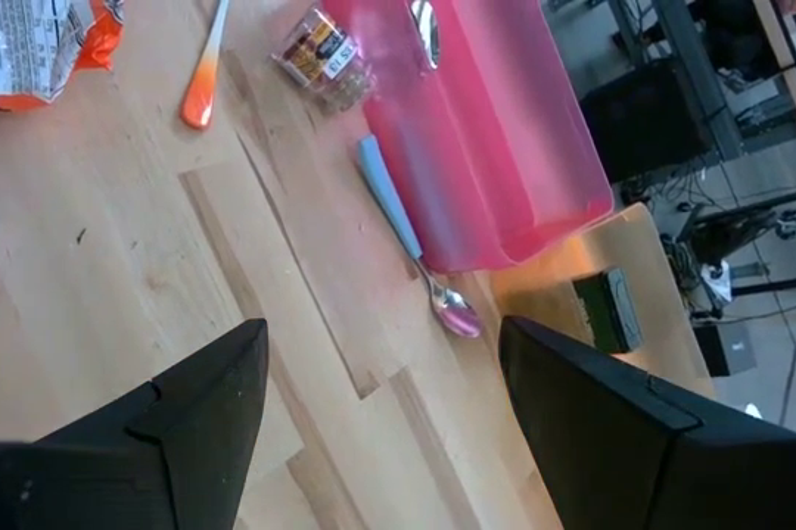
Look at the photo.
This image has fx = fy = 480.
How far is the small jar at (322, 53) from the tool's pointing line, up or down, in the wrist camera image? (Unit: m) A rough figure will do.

Up 0.07 meters.

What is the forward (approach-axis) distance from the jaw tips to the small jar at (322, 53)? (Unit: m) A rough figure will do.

0.20 meters.

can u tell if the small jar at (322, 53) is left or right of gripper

Left.

